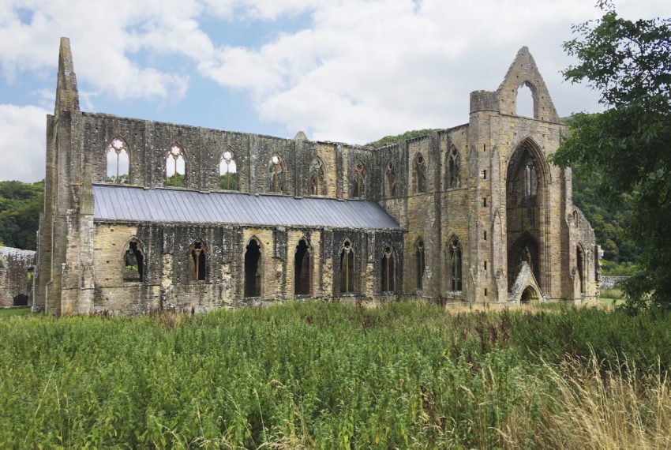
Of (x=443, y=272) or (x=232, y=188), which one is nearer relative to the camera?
(x=443, y=272)

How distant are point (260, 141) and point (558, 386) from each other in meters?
25.9

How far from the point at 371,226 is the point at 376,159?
560cm

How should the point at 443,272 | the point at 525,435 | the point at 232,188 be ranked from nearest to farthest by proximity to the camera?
the point at 525,435, the point at 443,272, the point at 232,188

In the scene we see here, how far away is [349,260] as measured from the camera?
103 feet

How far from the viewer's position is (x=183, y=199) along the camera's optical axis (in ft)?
90.7

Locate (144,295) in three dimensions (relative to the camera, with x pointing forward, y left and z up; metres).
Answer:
(23.81, 8.34, -3.08)

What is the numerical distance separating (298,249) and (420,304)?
1185 cm

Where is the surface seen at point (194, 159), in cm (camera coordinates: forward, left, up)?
(2906, 749, 346)

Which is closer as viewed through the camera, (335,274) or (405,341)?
(405,341)

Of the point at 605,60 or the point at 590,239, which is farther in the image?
the point at 590,239

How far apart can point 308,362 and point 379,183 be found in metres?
26.3

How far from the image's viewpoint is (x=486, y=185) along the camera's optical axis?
87.1 feet

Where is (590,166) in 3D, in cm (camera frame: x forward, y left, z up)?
(1170, -545, 126)

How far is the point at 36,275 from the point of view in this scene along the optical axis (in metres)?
26.8

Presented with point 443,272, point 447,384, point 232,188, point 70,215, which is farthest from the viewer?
point 232,188

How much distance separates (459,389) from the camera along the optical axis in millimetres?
7012

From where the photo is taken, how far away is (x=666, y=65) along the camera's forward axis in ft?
34.6

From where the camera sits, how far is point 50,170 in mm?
27203

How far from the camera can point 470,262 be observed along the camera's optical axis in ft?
86.3

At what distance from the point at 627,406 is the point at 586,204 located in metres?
52.6

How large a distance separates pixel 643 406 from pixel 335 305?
15189 mm

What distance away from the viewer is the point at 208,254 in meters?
25.6
